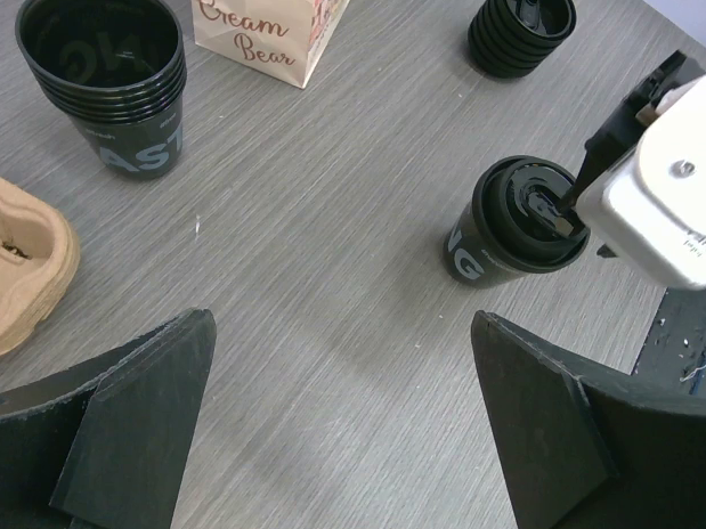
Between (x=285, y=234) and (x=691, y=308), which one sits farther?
(x=691, y=308)

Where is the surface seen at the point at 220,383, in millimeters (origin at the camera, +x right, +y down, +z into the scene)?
(-96, 87, 325)

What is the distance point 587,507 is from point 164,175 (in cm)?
37.4

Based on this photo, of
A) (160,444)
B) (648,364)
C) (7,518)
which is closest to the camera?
(7,518)

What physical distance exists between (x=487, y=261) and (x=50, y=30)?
323 millimetres

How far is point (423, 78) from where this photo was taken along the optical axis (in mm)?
480

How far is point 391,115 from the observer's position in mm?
451

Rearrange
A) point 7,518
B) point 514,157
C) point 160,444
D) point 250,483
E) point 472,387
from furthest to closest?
point 472,387
point 514,157
point 250,483
point 160,444
point 7,518

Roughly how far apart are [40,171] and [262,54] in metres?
0.21

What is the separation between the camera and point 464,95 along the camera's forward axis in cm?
48.5

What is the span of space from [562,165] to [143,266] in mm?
426

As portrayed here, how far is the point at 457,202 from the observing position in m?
0.43

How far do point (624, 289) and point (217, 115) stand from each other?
0.42m

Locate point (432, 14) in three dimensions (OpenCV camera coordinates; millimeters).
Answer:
(93, -293, 521)

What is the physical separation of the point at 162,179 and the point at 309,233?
129 mm

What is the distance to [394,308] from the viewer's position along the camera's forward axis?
37.7 cm

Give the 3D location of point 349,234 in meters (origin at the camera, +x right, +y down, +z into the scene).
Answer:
(-0.003, -0.026, 0.392)

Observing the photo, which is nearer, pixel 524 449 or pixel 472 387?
pixel 524 449

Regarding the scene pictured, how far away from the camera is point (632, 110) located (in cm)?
20.5

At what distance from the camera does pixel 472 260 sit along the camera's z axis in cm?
34.5

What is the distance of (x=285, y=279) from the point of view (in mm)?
364

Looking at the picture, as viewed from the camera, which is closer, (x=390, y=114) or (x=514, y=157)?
(x=514, y=157)

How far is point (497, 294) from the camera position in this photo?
0.41m
